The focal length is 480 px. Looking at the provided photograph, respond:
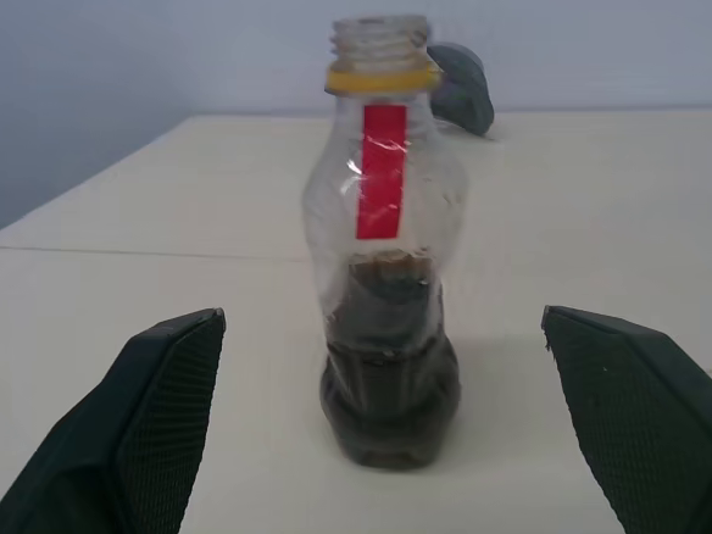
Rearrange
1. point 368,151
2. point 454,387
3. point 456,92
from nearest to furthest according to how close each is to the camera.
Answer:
point 368,151 → point 454,387 → point 456,92

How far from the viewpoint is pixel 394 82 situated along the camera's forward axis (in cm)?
12.8

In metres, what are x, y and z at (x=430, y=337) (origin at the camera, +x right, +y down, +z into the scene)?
(0.026, 0.024, 0.164)

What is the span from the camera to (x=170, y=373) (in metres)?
0.072

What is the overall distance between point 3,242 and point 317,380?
0.320m

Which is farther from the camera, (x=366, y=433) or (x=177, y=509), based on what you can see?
(x=366, y=433)

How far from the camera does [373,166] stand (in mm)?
135

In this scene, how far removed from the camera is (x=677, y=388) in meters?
0.064

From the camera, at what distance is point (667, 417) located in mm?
64

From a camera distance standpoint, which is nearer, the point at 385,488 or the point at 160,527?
the point at 160,527

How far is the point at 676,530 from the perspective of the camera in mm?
63

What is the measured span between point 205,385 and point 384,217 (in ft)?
0.240

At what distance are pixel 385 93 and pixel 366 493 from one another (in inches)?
5.53

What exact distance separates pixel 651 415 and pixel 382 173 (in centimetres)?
9.0

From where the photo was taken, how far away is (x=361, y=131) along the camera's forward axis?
0.133 metres

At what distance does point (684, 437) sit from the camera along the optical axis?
6.2cm

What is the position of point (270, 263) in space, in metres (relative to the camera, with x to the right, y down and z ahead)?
(-0.058, -0.002, 0.320)
